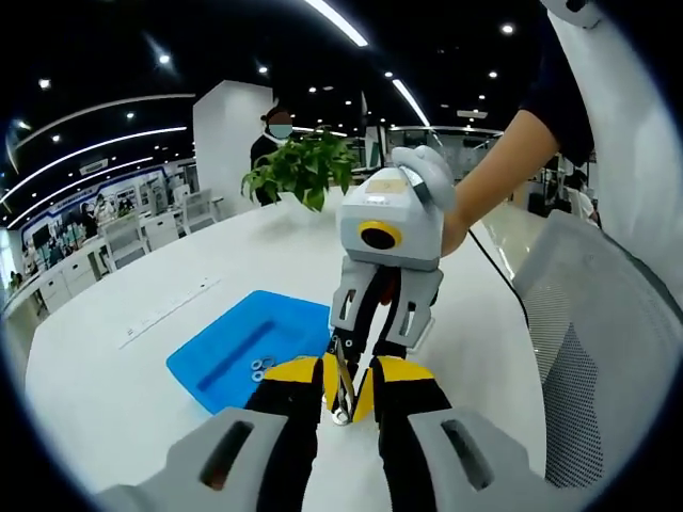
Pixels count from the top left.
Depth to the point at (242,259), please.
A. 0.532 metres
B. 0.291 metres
A
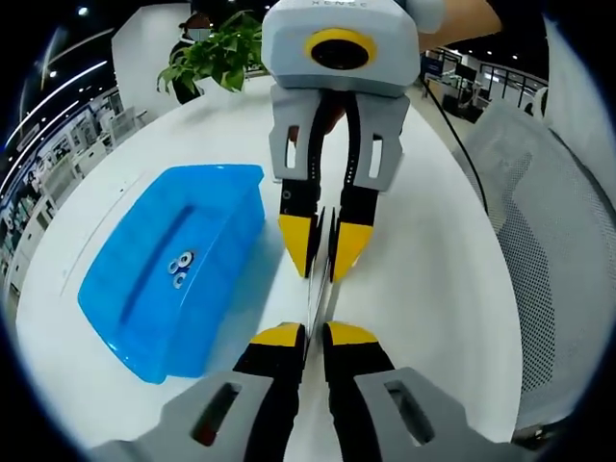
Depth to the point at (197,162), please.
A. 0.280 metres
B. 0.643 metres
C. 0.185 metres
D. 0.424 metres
A
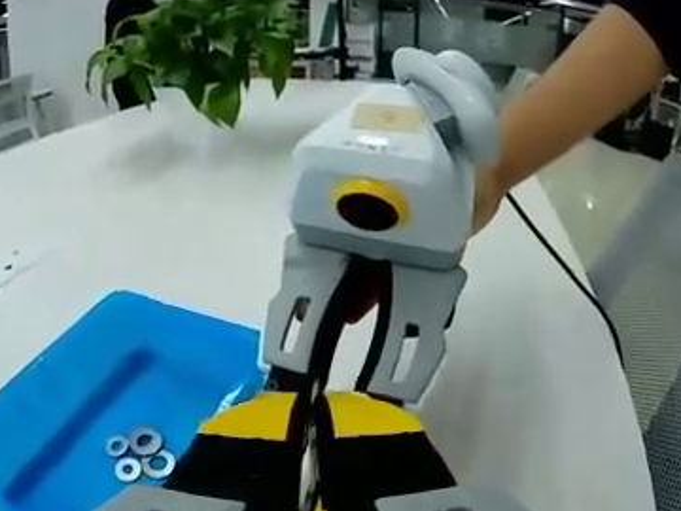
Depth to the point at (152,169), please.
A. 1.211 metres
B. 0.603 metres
B
